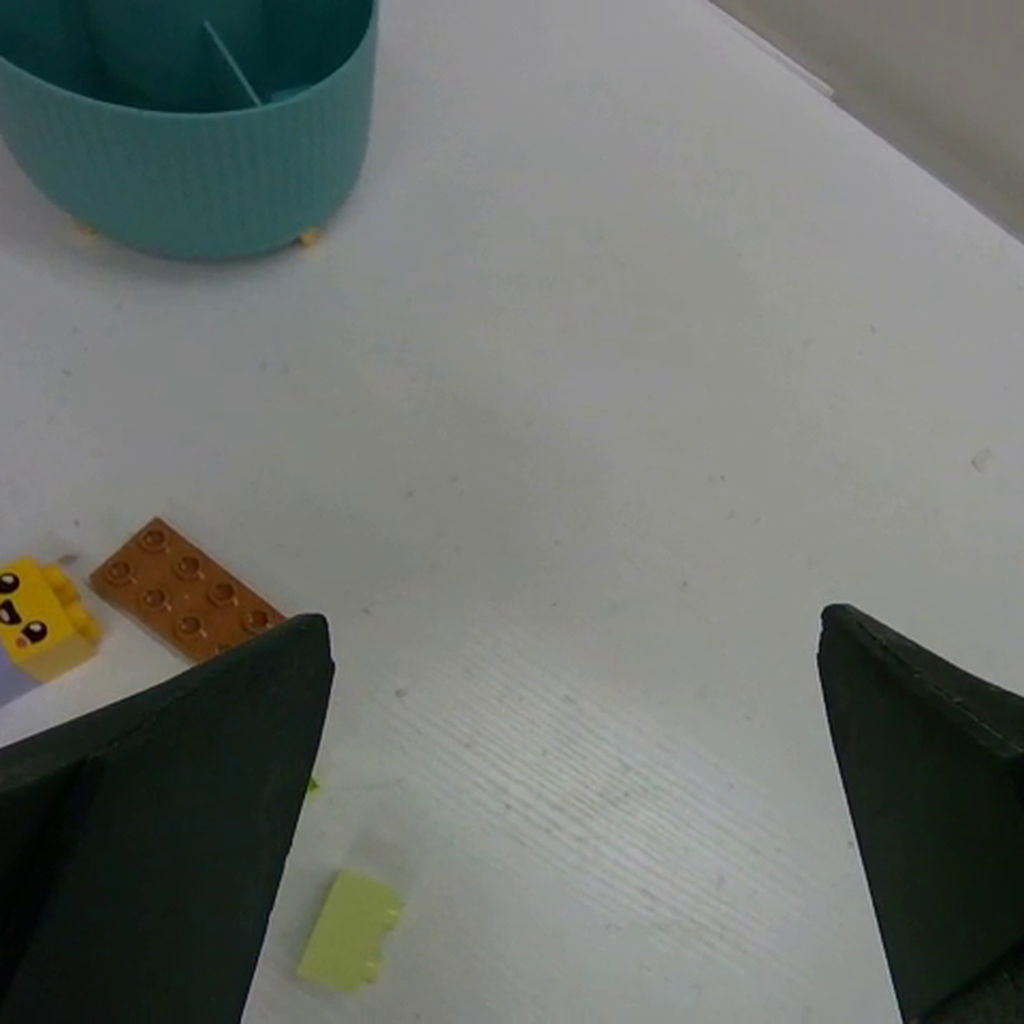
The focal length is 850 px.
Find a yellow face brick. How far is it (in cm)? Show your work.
Position in the image: (41, 624)
Endpoints: (8, 566), (70, 666)
Apparent size = sqrt((70 - 8)**2 + (666 - 566)**2) = 118 px
Real size ~ 3.8 cm
Distance from the camera = focal length * real size / apparent size = 850 * 3.8 / 118 = 27.4 cm
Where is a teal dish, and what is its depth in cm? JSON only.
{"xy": [195, 126], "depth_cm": 28.1}
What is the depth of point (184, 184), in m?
0.306
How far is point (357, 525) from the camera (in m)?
0.340
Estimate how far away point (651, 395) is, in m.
0.407
